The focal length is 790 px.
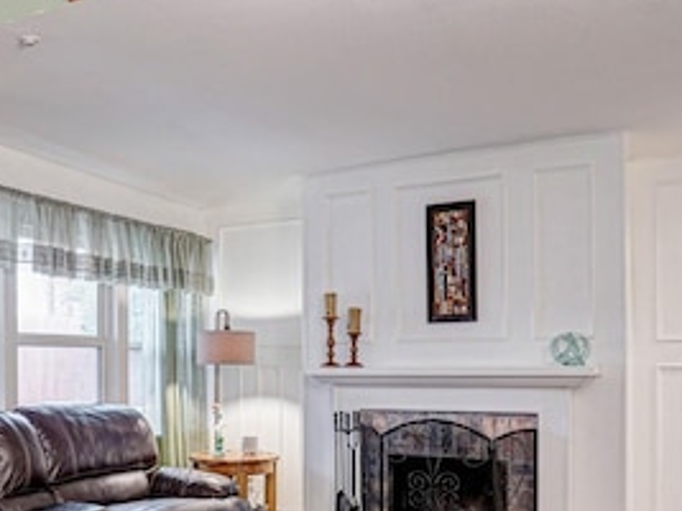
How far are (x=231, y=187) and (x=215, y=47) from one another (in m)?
2.21

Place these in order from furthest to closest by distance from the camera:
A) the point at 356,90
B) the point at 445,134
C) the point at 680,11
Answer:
the point at 445,134
the point at 356,90
the point at 680,11

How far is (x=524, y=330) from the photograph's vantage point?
4.28 metres

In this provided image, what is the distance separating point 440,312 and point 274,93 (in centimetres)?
162

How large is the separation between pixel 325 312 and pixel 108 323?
1434mm

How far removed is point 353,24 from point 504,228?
1844 mm

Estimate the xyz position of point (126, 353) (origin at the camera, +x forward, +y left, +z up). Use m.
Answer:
(5.06, 1.42, -0.65)

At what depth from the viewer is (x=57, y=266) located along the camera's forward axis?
14.4ft

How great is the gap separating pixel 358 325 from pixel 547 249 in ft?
3.54

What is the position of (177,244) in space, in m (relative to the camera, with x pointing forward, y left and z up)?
(5.39, 1.13, 0.07)

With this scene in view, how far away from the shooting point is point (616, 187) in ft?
13.7

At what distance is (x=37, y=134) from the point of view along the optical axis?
402cm

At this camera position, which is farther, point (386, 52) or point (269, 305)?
point (269, 305)

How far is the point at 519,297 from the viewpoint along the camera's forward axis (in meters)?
4.31

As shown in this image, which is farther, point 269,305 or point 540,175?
point 269,305

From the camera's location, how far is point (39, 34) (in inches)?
113

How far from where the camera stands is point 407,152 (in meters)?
4.46

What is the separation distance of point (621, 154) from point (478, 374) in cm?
128

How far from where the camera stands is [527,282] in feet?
14.1

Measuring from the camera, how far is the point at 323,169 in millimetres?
4749

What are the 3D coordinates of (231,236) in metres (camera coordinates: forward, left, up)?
(5.75, 0.81, 0.13)

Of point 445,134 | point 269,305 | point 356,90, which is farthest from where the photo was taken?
point 269,305
